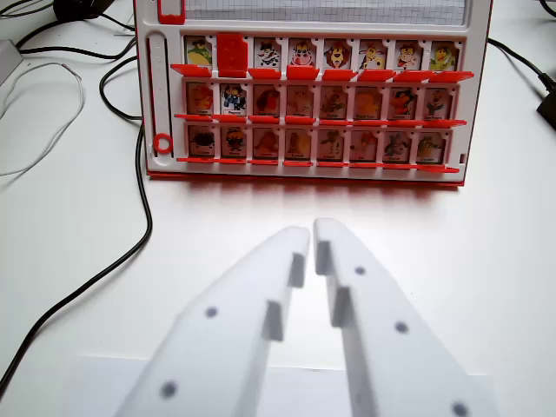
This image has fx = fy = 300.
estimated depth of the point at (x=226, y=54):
26.9cm
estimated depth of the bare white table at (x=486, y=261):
25.4cm
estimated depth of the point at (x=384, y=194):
29.3cm
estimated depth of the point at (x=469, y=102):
27.5cm
